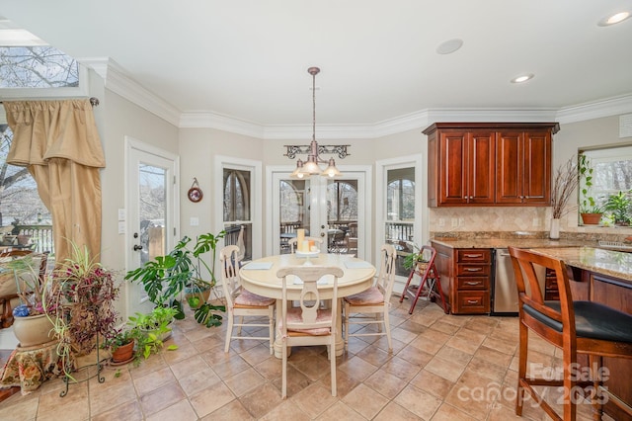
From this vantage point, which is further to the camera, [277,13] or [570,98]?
[570,98]

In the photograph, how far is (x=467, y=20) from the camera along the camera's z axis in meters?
1.89

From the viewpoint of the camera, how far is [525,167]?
3398 mm

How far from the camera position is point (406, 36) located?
2.06 m

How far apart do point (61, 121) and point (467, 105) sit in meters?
4.58

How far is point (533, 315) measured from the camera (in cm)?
146

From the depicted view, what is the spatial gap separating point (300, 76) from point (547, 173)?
3488 millimetres

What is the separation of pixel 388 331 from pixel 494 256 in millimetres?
1728

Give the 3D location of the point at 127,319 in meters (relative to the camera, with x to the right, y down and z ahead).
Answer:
(-1.97, 1.14, 2.66)

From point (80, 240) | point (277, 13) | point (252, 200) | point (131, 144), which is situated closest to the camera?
point (277, 13)

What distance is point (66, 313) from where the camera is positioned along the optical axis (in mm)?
1918

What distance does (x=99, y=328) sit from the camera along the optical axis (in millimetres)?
1957

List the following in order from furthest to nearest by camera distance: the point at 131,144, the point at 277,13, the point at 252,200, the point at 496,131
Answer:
the point at 252,200
the point at 496,131
the point at 131,144
the point at 277,13

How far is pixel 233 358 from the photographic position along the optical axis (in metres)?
2.25

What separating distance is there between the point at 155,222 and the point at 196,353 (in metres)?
1.71

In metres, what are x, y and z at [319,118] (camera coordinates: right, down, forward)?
(0.05, -1.40, 3.84)

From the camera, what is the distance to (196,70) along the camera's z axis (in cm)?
256

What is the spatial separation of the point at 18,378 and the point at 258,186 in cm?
310

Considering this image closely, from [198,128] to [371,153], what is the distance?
2.70m

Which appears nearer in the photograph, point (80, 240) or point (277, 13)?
point (277, 13)

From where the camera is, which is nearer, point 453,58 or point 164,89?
point 453,58

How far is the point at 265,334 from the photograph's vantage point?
2.66 m

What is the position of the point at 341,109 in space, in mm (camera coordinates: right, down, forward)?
(351, -1411, 3535)
